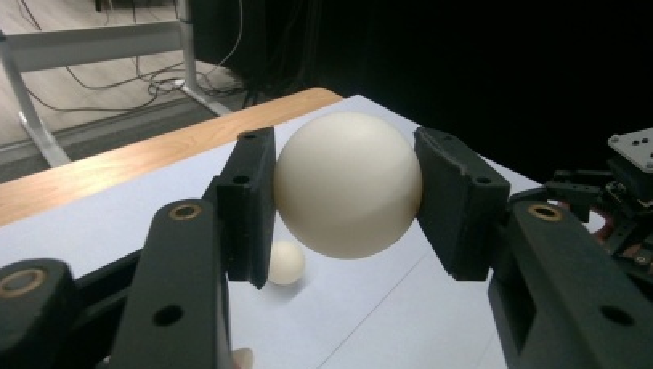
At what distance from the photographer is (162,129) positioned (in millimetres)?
1721

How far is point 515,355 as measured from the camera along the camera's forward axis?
69 millimetres

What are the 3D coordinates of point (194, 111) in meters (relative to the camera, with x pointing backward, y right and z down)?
(-1.913, -0.727, -0.404)

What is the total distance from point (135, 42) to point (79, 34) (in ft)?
0.80

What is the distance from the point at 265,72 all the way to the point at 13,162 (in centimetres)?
120.5

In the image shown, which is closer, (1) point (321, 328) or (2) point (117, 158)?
(1) point (321, 328)

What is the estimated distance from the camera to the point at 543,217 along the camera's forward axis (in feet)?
0.25

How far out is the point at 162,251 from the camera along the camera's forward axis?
64 millimetres

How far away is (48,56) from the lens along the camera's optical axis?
4.679 ft

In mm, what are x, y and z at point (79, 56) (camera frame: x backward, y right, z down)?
(-1515, -1093, -565)

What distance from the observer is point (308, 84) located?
1.66 m

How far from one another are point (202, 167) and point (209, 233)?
0.40 meters

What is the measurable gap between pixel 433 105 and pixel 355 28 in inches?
19.49

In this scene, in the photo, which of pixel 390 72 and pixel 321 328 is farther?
pixel 390 72

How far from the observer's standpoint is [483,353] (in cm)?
30.1

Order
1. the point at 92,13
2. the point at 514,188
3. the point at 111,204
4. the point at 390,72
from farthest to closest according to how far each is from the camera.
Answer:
the point at 92,13
the point at 390,72
the point at 514,188
the point at 111,204

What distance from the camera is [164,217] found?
2.89 inches

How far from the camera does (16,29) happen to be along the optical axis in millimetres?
2326

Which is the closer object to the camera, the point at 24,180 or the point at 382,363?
the point at 382,363

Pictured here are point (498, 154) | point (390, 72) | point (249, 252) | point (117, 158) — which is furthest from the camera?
point (390, 72)

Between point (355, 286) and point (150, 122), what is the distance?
1.75m

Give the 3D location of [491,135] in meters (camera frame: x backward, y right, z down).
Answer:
(-1.184, 0.560, -0.166)

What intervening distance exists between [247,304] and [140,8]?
3647mm
